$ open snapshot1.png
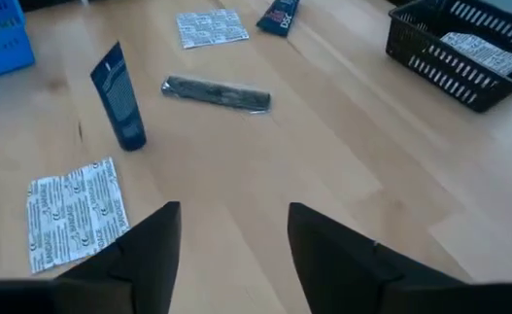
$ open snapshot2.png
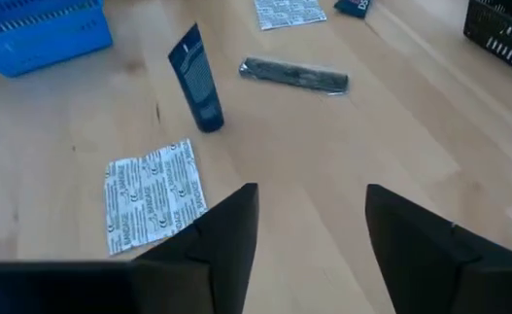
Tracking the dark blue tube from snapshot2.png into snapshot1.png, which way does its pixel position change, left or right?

left

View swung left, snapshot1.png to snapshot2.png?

yes

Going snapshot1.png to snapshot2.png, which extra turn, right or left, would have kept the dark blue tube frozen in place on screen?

right

